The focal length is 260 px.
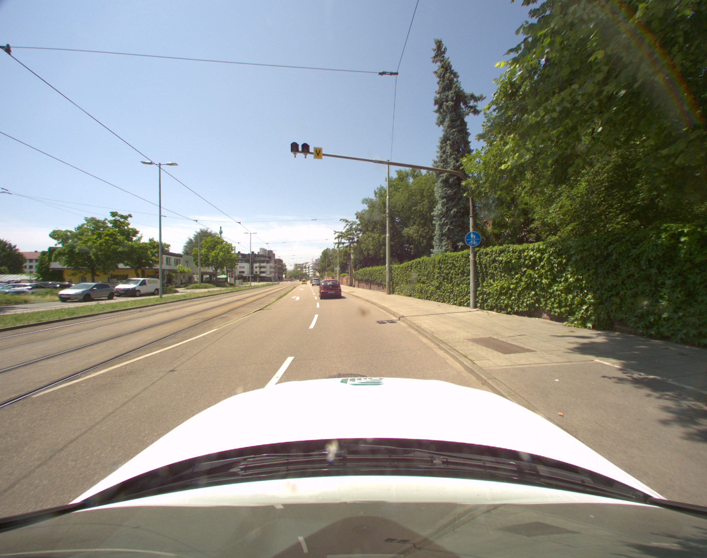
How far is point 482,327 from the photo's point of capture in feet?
23.4

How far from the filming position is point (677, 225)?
495cm

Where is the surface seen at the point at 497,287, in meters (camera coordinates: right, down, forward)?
(4.92, 0.34, 9.34)

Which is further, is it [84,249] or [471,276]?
[84,249]

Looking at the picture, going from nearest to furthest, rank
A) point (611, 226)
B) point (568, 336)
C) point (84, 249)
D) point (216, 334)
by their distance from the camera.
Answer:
point (568, 336) < point (216, 334) < point (611, 226) < point (84, 249)

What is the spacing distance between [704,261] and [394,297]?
45.1ft

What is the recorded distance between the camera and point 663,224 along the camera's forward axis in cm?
538

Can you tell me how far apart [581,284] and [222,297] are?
25.2m

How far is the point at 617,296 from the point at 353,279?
3425 cm

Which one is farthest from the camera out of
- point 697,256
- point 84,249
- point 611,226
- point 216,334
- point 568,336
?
point 84,249

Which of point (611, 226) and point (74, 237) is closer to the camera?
point (611, 226)

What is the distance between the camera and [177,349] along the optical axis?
19.9ft

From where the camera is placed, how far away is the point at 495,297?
938 cm

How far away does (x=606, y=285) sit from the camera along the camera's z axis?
6.02 meters

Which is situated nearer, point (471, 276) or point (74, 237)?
point (471, 276)

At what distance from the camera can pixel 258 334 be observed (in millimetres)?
7507

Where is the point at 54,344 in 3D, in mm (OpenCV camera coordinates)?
(-7558, 1656, 6580)

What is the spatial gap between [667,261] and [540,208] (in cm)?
1512

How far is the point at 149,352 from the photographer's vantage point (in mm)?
5855

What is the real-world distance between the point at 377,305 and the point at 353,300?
4.50 metres

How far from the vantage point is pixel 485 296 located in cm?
1010

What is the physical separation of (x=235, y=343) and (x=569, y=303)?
8610 mm

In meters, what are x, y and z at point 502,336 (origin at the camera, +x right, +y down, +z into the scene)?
(3.30, 1.34, 6.09)
